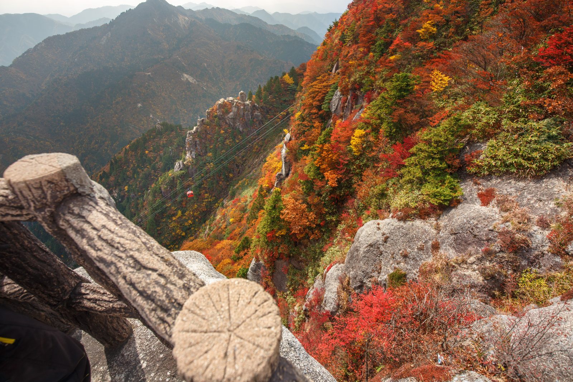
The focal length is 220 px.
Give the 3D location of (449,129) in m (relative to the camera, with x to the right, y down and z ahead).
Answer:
(7.12, -2.68, 9.61)

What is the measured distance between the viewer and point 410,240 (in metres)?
9.33

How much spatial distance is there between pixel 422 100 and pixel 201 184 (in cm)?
5386

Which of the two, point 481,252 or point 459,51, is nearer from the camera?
point 481,252

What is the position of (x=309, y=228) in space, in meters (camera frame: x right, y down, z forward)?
(1.78, 2.83, 16.70)

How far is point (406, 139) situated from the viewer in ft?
38.5

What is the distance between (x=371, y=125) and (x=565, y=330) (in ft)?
42.2

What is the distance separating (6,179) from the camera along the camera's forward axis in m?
2.13

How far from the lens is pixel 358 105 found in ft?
64.6

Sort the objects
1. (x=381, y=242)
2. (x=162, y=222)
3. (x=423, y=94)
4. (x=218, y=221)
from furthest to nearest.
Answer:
1. (x=162, y=222)
2. (x=218, y=221)
3. (x=423, y=94)
4. (x=381, y=242)

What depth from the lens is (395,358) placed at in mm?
6332

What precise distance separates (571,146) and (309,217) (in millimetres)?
12278

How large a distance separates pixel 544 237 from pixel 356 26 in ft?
90.6

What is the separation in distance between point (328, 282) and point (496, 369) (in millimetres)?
7047

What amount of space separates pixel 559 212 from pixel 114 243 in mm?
11276

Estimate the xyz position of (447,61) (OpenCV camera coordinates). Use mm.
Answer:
(10337, -8348, 14102)

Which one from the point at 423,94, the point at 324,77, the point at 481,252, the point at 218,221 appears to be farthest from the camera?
the point at 218,221

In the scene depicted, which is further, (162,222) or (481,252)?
(162,222)

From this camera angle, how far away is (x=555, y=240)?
6582 millimetres

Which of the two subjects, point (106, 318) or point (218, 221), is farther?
point (218, 221)

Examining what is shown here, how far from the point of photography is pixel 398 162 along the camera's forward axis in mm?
11594

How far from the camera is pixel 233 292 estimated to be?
179 centimetres

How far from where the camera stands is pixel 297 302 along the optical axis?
48.3 ft
